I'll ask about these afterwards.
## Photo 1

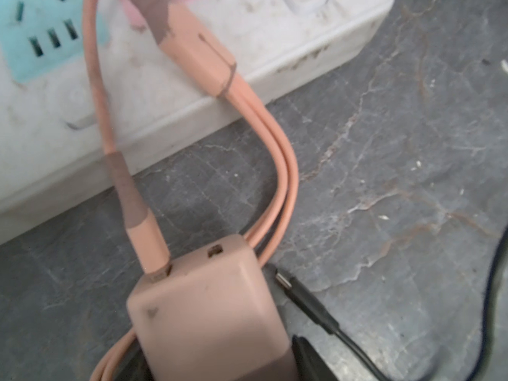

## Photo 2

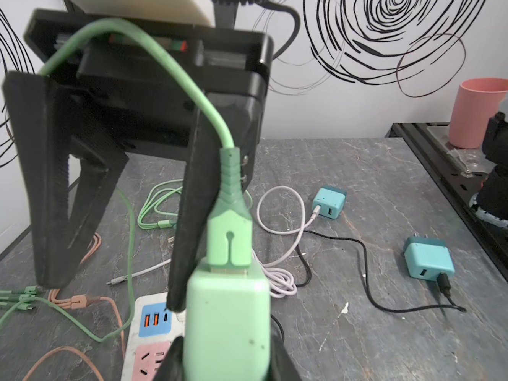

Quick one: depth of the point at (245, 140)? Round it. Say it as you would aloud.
nine centimetres
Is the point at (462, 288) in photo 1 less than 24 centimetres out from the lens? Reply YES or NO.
YES
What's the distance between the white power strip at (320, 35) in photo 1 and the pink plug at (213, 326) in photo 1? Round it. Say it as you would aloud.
ten centimetres
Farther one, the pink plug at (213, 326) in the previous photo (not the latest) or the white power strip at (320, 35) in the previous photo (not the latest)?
the white power strip
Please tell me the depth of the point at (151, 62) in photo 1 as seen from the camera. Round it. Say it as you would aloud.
eight centimetres
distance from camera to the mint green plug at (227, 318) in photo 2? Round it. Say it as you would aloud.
seven centimetres
